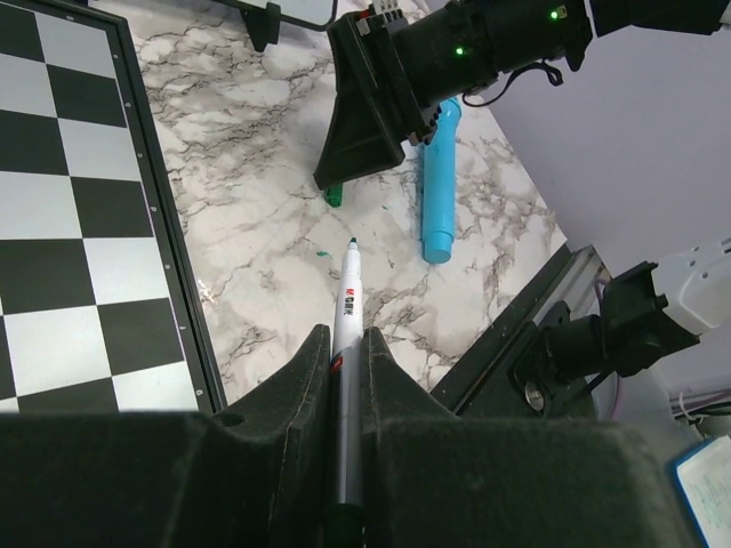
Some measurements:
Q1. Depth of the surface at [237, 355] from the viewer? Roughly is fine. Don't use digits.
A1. Two hundred seventy-three millimetres

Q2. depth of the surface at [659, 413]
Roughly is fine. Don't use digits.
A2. Six hundred seventy-three millimetres

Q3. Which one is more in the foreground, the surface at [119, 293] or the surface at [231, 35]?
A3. The surface at [119, 293]

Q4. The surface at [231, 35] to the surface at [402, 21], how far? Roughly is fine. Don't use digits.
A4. One hundred fifty-five millimetres

